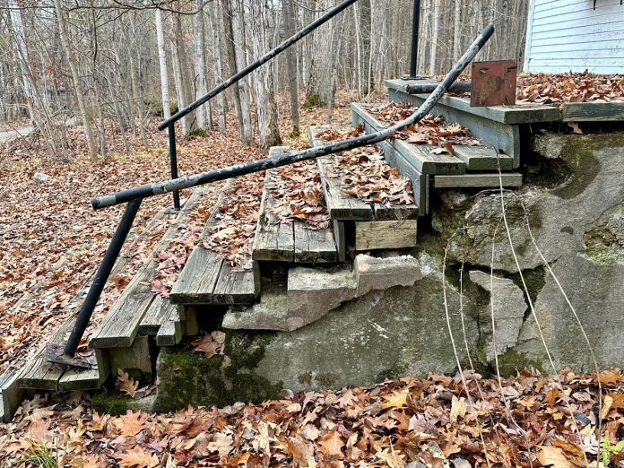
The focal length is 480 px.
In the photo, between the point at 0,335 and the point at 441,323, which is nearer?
the point at 441,323

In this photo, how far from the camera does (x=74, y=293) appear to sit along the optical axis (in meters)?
4.73

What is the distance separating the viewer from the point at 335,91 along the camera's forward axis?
22016 mm

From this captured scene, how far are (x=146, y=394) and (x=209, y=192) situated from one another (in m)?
3.23

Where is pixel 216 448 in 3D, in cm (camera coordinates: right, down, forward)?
(-47, 105, 235)

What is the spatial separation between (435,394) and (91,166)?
11067mm

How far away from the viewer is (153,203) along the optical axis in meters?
7.83

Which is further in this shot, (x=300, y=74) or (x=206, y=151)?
(x=300, y=74)

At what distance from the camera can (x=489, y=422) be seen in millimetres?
2359

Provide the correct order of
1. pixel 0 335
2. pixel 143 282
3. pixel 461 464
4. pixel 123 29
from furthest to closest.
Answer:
pixel 123 29
pixel 0 335
pixel 143 282
pixel 461 464

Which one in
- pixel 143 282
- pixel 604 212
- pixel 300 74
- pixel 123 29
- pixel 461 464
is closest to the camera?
pixel 461 464

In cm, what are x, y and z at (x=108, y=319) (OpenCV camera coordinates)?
(-122, 52, 288)

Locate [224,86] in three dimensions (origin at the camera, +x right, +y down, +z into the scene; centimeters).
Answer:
(-83, -140, 453)

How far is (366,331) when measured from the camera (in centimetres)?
272

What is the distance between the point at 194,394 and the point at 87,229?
4834 millimetres

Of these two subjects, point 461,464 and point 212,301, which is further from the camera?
point 212,301

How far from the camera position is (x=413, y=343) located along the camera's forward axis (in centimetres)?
275

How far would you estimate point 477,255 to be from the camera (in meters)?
2.70

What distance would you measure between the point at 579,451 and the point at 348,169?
7.26ft

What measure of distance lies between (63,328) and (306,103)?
1739 centimetres

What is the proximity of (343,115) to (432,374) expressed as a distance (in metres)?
14.5

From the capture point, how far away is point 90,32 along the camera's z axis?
38.2 ft

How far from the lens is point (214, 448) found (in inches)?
92.4
